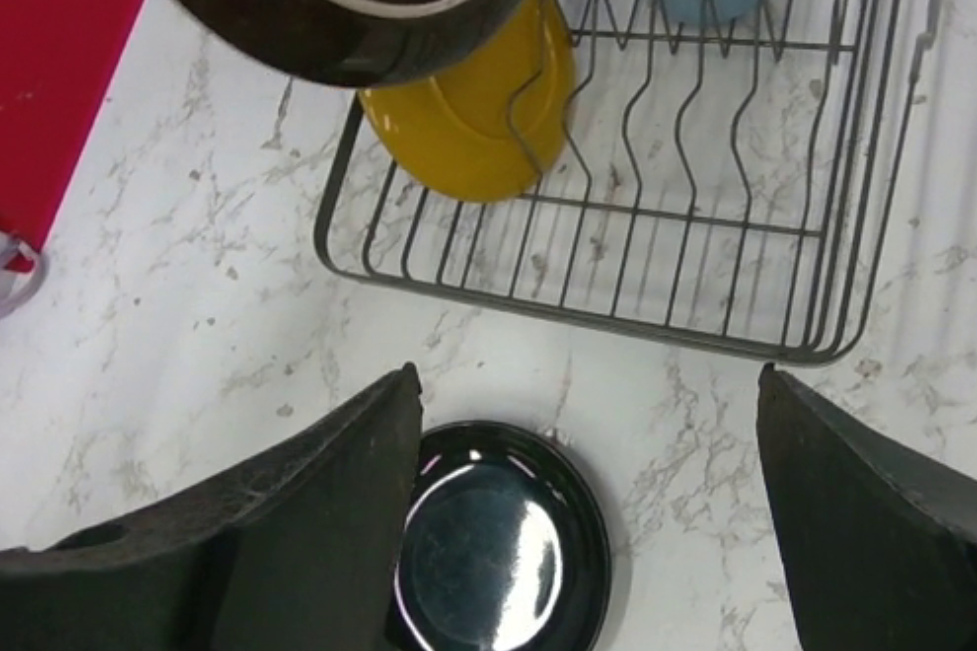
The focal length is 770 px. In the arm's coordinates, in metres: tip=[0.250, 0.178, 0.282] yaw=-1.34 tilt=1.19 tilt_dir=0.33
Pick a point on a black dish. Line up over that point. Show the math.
Black dish: at (506, 565)
Going straight down, the gripper lands at: (723, 477)
Offset right in the image ≈ -0.116 m
Offset up in the image ≈ -0.042 m
Image right, in the arm's axes = (cos(yaw), sin(yaw)) = (cos(-1.34), sin(-1.34)) = (0.229, -0.973)
Image up, in the arm's axes = (-sin(yaw), cos(yaw)) = (0.973, 0.229)
Move = offset right × image right + offset up × image up = -0.116 × (0.229, -0.973) + (-0.042) × (0.973, 0.229) = (-0.067, 0.103) m
New position = tip + move = (0.250, 0.178) + (-0.067, 0.103) = (0.183, 0.281) m
Distance to move = √((-0.067)² + 0.103²) = 0.123 m
Lined up already (within 0.02 m)? 0.123 ≥ 0.02, so no
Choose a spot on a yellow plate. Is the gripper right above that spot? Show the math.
Yellow plate: at (445, 123)
Going straight down, the gripper lands at: (723, 477)
Offset right in the image ≈ -0.119 m
Offset up in the image ≈ 0.171 m
Image right, in the arm's axes = (cos(yaw), sin(yaw)) = (cos(-1.34), sin(-1.34)) = (0.229, -0.973)
Image up, in the arm's axes = (-sin(yaw), cos(yaw)) = (0.973, 0.229)
Move = offset right × image right + offset up × image up = -0.119 × (0.229, -0.973) + 0.171 × (0.973, 0.229) = (0.139, 0.155) m
New position = tip + move = (0.250, 0.178) + (0.139, 0.155) = (0.389, 0.333) m
Distance to move = √(0.139² + 0.155²) = 0.208 m
Lined up (within 0.02 m)? 0.208 ≥ 0.02, so no
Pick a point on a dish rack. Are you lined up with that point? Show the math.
Dish rack: at (711, 206)
Going straight down, the gripper lands at: (723, 477)
Offset right in the image ≈ 0.002 m
Offset up in the image ≈ 0.150 m
Image right, in the arm's axes = (cos(yaw), sin(yaw)) = (cos(-1.34), sin(-1.34)) = (0.229, -0.973)
Image up, in the arm's axes = (-sin(yaw), cos(yaw)) = (0.973, 0.229)
Move = offset right × image right + offset up × image up = 0.002 × (0.229, -0.973) + 0.150 × (0.973, 0.229) = (0.146, 0.032) m
New position = tip + move = (0.250, 0.178) + (0.146, 0.032) = (0.396, 0.210) m
Distance to move = √(0.146² + 0.032²) = 0.149 m
Lined up (within 0.02 m)? 0.149 ≥ 0.02, so no
